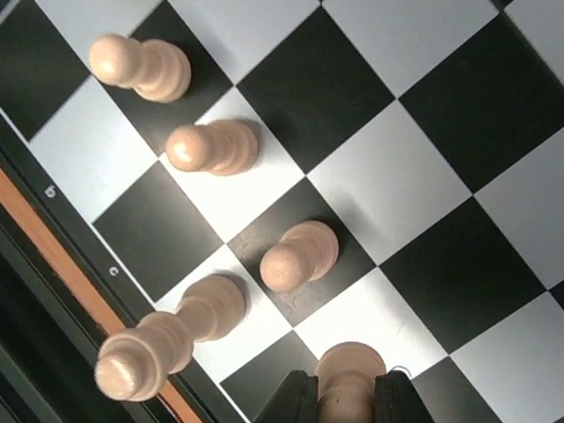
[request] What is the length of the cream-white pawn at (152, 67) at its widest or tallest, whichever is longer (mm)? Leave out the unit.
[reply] 27
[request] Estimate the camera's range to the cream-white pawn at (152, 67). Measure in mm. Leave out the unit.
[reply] 119
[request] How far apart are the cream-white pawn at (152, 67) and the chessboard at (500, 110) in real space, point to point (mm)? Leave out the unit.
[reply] 87
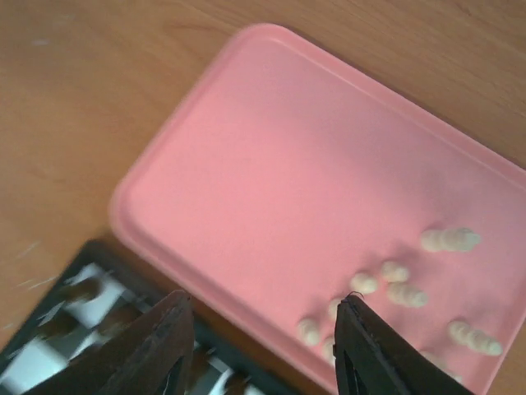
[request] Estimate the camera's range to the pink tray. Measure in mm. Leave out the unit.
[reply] 263
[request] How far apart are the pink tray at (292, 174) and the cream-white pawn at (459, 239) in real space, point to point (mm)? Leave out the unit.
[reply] 125
